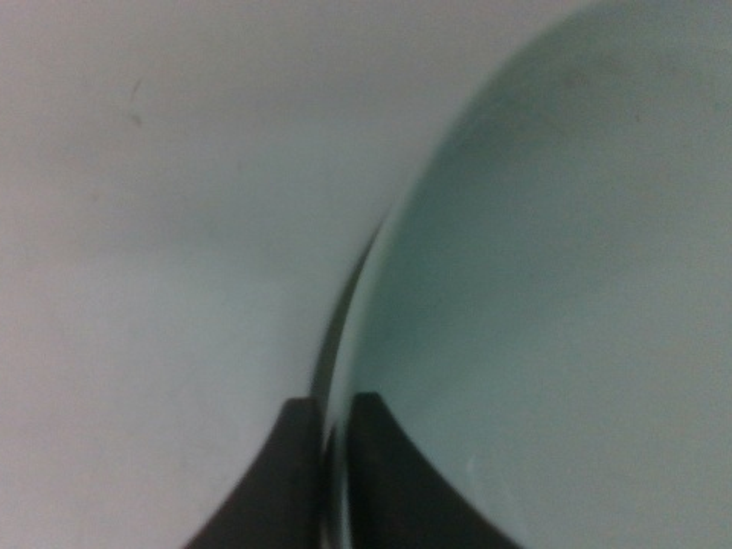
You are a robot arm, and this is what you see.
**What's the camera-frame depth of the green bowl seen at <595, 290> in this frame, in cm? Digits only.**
19.0

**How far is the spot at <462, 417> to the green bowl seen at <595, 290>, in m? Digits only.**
0.052

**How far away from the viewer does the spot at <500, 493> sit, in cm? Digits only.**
17.6

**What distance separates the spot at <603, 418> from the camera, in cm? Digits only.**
18.7

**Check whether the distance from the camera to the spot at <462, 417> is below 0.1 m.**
no

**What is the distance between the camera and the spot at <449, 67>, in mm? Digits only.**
181

